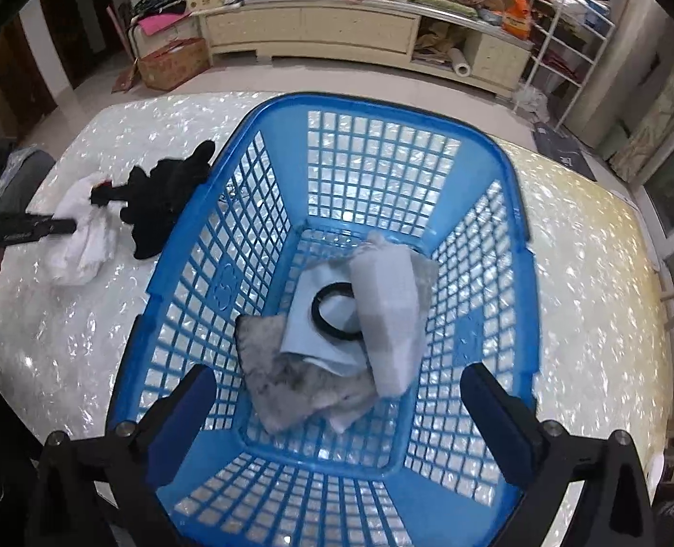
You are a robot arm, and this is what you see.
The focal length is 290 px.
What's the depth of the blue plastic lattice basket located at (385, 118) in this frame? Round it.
18 centimeters
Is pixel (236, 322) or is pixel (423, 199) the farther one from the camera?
Pixel (423, 199)
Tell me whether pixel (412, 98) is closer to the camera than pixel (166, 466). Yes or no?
No
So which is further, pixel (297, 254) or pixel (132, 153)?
Pixel (132, 153)
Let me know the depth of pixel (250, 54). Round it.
134 centimeters
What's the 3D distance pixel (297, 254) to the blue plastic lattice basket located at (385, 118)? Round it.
15 centimeters
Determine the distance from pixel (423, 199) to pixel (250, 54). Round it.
179 centimeters
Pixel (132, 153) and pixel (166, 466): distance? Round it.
47 centimeters
